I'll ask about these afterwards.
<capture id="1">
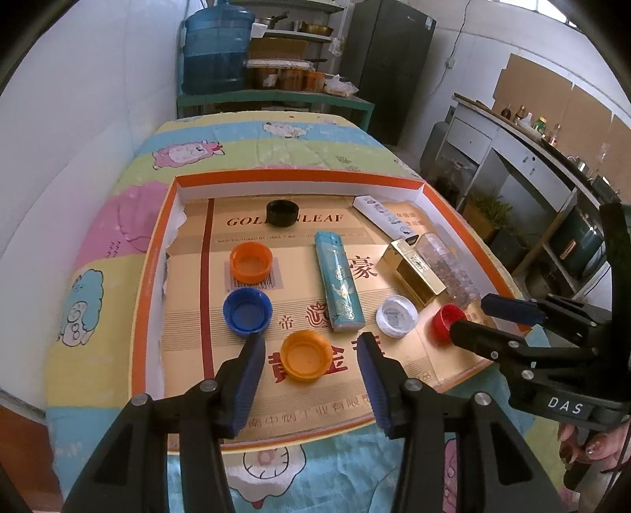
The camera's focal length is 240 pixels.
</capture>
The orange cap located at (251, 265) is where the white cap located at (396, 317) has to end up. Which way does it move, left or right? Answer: Left
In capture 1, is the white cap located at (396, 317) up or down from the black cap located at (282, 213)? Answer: Down
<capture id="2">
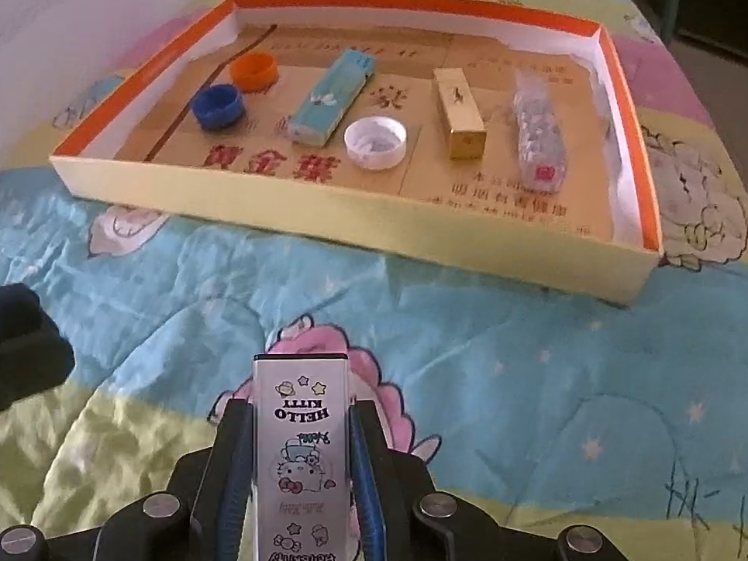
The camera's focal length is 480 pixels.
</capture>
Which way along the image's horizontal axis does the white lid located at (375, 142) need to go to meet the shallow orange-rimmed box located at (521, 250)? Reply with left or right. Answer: Right
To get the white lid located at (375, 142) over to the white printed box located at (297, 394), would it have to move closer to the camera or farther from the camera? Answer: Closer
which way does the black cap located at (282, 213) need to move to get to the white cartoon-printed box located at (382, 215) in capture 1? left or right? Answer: Right
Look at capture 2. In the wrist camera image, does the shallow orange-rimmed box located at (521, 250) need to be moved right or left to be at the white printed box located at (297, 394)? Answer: Left
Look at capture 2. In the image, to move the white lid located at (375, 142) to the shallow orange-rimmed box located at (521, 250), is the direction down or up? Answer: Down
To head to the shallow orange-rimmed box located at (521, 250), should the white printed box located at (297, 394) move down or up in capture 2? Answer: Up
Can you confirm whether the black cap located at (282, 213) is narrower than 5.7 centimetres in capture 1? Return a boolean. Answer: True
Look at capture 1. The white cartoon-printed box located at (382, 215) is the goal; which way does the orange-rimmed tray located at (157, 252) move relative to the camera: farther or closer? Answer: Farther
